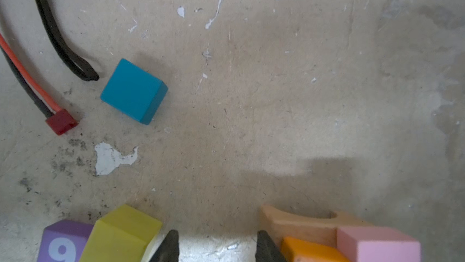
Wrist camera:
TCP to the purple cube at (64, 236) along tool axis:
13 mm.
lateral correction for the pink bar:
Right by 75 mm.
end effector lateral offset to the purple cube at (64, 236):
Left by 90 mm.
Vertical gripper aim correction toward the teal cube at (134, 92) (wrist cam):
Up.
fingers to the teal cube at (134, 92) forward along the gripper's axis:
54 mm.
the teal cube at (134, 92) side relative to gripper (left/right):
Left.
